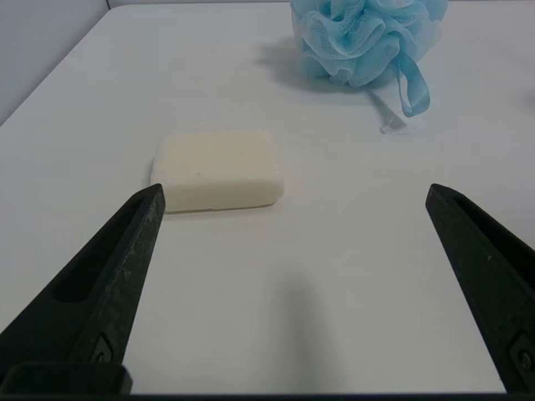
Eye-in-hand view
I'm about to grab the soap bar at x=217, y=169. How wide is it in cm? I'd put it at 8.3 cm.
Estimate depth: the soap bar at x=217, y=169. Give it in cm. About 23.0 cm.
